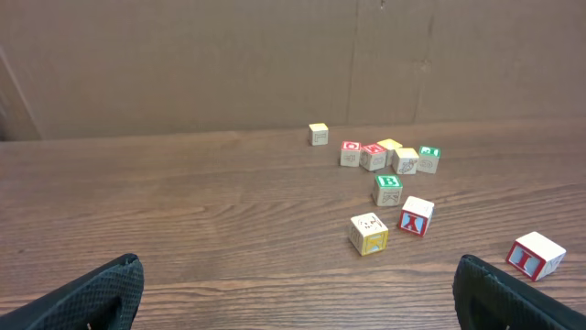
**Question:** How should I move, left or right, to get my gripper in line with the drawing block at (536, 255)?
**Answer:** Confirmed: right.

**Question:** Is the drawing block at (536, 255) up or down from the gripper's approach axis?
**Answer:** Shift down.

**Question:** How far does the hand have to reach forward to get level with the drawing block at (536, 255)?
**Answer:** Roughly 5.6 in.

